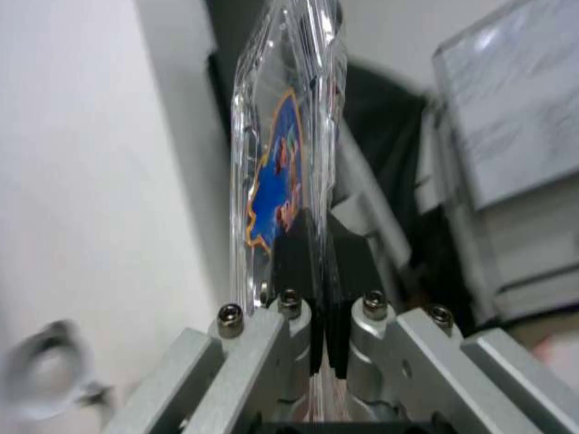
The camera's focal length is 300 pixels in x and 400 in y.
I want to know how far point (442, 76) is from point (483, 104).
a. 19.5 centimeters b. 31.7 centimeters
b
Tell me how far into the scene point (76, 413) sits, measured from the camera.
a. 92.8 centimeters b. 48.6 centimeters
a
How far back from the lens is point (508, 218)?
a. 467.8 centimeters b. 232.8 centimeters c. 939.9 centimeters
b
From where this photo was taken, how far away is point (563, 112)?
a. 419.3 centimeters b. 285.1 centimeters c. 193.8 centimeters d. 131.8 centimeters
c
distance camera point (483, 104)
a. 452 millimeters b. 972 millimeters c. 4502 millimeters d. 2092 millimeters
d
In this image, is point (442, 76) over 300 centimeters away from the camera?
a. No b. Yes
a
